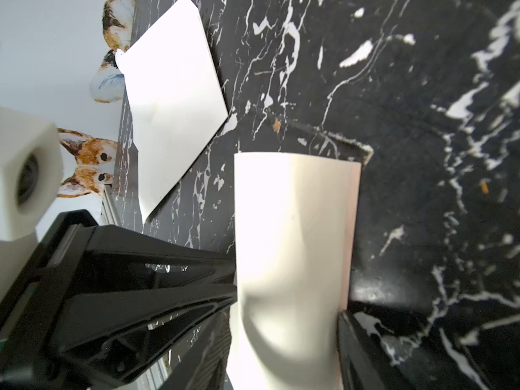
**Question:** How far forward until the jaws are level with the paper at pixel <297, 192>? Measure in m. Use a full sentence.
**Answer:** Along the tool axis, the paper at pixel <297, 192> sits beyond the tool tip by 0.010 m.

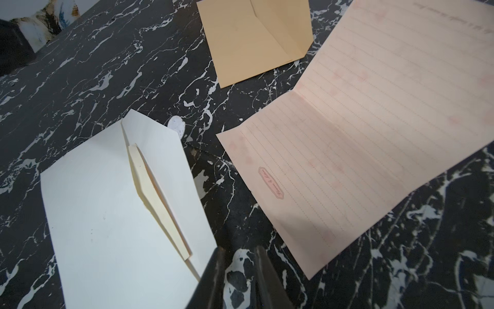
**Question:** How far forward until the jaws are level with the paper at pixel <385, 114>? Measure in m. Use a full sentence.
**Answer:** Along the tool axis, the paper at pixel <385, 114> sits beyond the tool tip by 0.082 m.

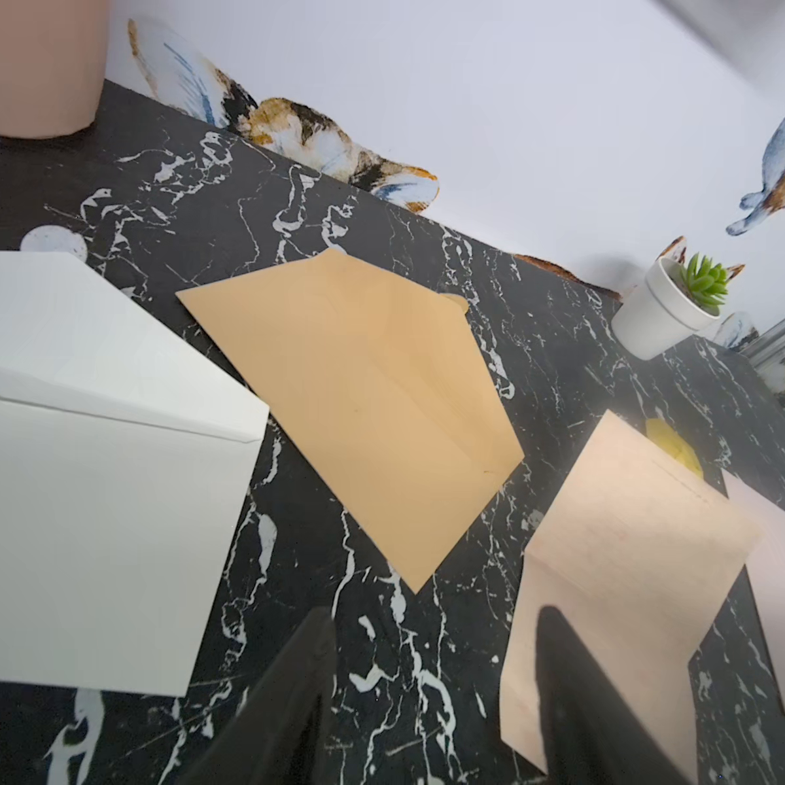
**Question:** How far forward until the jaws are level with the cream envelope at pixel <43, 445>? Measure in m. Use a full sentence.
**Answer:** Along the tool axis, the cream envelope at pixel <43, 445> sits beyond the tool tip by 0.095 m.

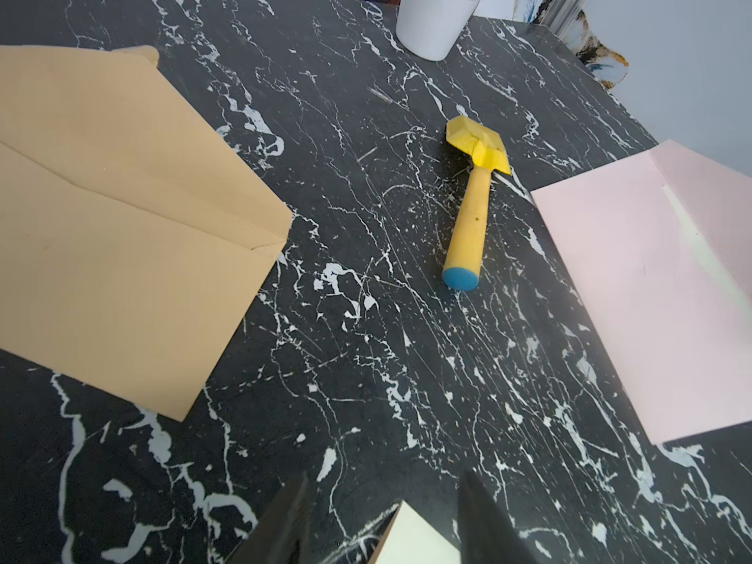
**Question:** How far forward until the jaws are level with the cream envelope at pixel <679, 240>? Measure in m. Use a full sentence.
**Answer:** Along the tool axis, the cream envelope at pixel <679, 240> sits beyond the tool tip by 0.203 m.

